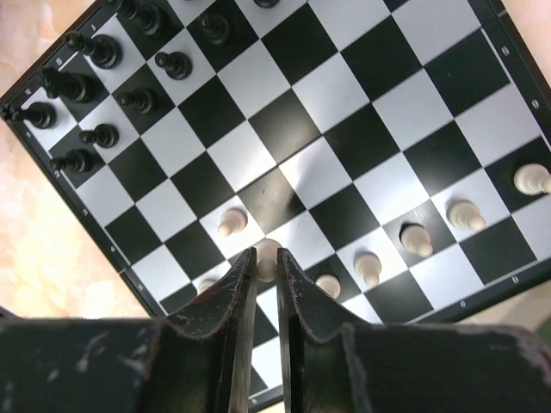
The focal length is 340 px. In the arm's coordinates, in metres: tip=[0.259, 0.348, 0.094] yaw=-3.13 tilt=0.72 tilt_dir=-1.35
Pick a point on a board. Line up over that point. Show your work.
Board: at (341, 118)
Going straight down, the gripper lands at: (267, 253)
Offset right in the image ~ 0.031 m
Offset up in the image ~ 0.064 m
Image right, in the arm's axes = (cos(yaw), sin(yaw)) = (cos(-3.13), sin(-3.13)) = (-1.000, -0.012)
Image up, in the arm's axes = (-sin(yaw), cos(yaw)) = (0.012, -1.000)
Move = offset right * image right + offset up * image up = 0.031 * (-1.000, -0.012) + 0.064 * (0.012, -1.000) = (-0.030, -0.064) m
New position = tip + move = (0.259, 0.348) + (-0.030, -0.064) = (0.229, 0.284) m
Distance to move = sqrt((-0.030)**2 + (-0.064)**2) = 0.071 m
Lined up before the move (within 0.02 m)? 0.071 >= 0.02, so no
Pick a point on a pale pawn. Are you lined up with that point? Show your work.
Pale pawn: at (532, 176)
Going straight down, the gripper lands at: (267, 253)
Offset right in the image ~ 0.129 m
Offset up in the image ~ 0.034 m
Image right, in the arm's axes = (cos(yaw), sin(yaw)) = (cos(-3.13), sin(-3.13)) = (-1.000, -0.012)
Image up, in the arm's axes = (-sin(yaw), cos(yaw)) = (0.012, -1.000)
Move = offset right * image right + offset up * image up = 0.129 * (-1.000, -0.012) + 0.034 * (0.012, -1.000) = (-0.129, -0.036) m
New position = tip + move = (0.259, 0.348) + (-0.129, -0.036) = (0.130, 0.312) m
Distance to move = sqrt((-0.129)**2 + (-0.036)**2) = 0.134 m
Lined up (within 0.02 m)? 0.134 >= 0.02, so no
